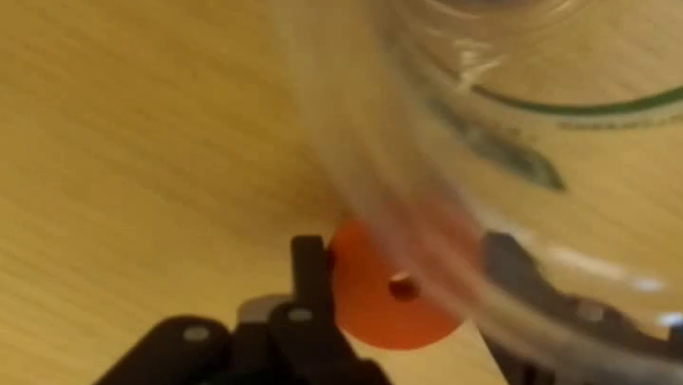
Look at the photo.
Estimate how far from the lens the point at (108, 48) is.
16.3 centimetres

From where this photo was taken, how far away is the point at (14, 103)?
16.6 centimetres

How long would a straight line from the point at (108, 48) to the point at (14, 103) be?
2.8 centimetres

